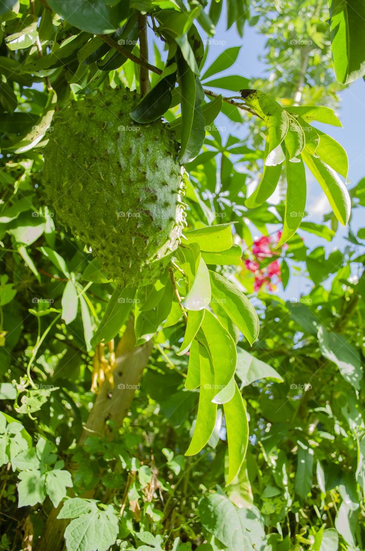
(1) is the soursop fruit located at <117, 184> thinner than 10 inches across
Answer yes or no.
Solution: Yes.
(2) The soursop fruit located at <117, 184> — depth? No need to be exact.
Solution: 26 inches from the camera.
(3) i need the depth for the tree branch located at <160, 72>
No need to be exact.
Solution: Roughly 27 inches.
(4) what is distance of the fruit stem located at <143, 54> to the camera
No need to be exact.
Solution: 27 inches or so.
(5) Any idea how far the soursop fruit located at <117, 184> is from the green leaf located at <204, 406>? No need to be exact.
Solution: Roughly 10 inches in a straight line.
